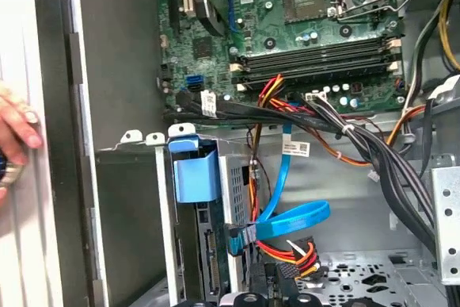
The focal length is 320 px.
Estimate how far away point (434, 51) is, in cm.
29.4
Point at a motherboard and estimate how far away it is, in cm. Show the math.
Position in the image: (241, 24)
Opposite edges: (161, 38), (399, 38)
Span in the image = 399 − 161 = 238 px
Physical span ≈ 24.0 cm
Distance = focal length × physical span / span in the image = 320 × 24.0 / 238 = 32.3 cm
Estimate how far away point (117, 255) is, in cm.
22.7
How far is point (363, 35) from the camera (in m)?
0.302
